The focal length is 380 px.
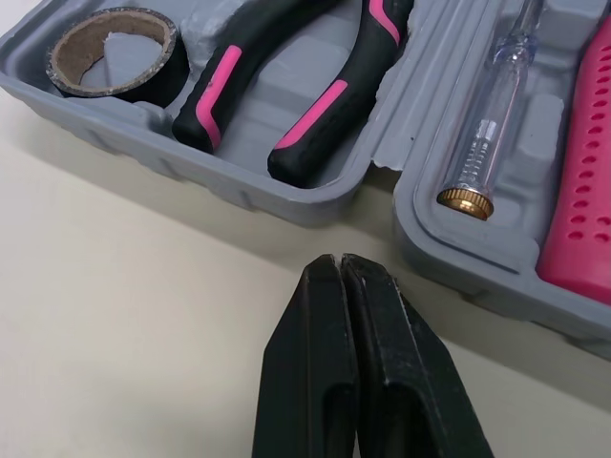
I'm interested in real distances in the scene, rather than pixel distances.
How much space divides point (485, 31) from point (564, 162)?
45 mm

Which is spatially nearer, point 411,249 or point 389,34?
point 411,249

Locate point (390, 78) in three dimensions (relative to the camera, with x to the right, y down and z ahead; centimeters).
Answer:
(2.3, -4.4, 10.8)

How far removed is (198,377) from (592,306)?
3.54 inches

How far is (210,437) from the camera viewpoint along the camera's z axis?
8.8 cm

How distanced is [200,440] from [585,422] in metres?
0.090

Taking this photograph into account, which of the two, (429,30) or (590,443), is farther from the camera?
(429,30)

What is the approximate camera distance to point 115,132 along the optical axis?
10.1 centimetres

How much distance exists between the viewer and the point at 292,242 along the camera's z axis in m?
0.108

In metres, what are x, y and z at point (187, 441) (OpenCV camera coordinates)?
(-0.029, 0.050, 0.088)

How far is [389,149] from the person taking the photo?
9.7 centimetres

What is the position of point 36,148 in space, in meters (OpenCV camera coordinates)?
(-0.094, -0.028, 0.127)

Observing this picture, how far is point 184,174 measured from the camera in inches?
4.27

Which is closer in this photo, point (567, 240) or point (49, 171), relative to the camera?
point (567, 240)

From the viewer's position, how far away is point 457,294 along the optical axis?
10.0cm

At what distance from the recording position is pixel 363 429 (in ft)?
0.198

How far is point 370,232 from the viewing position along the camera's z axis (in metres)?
0.107

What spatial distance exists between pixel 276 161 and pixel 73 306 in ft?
0.229

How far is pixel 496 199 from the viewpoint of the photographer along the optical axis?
10.2cm

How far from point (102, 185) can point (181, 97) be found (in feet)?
0.127

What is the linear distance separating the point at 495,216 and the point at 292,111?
0.067 meters
